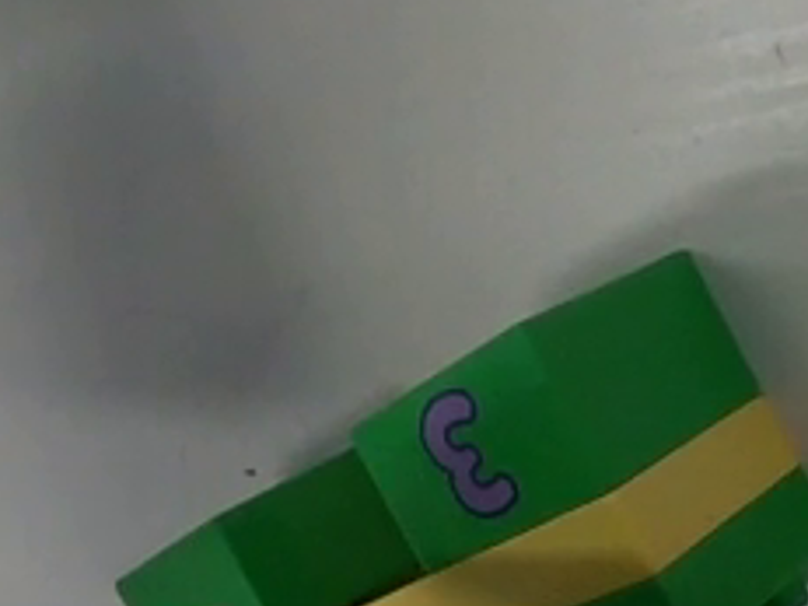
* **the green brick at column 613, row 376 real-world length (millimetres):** 43
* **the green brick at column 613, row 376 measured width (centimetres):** 1.8
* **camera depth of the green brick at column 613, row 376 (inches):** 5.7
